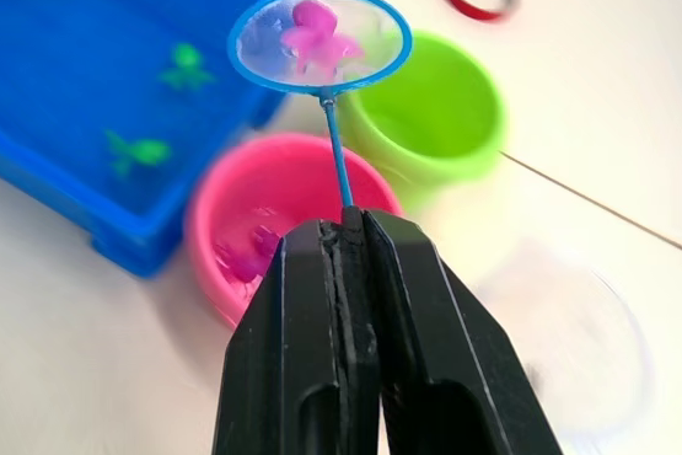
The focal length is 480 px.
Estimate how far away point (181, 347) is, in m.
0.30
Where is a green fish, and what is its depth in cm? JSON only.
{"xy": [148, 153], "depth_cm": 33.5}
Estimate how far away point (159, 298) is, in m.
0.30
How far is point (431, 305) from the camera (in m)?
0.06
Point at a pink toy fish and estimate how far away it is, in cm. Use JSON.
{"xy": [315, 39], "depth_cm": 20.2}
